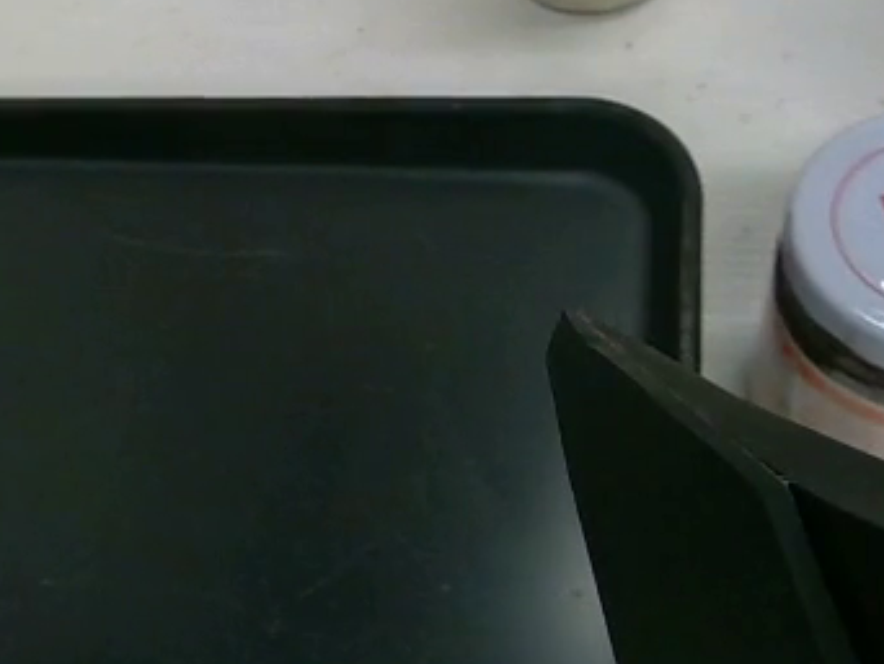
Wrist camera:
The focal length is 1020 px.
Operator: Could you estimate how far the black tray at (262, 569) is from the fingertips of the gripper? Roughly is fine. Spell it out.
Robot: Seven inches.
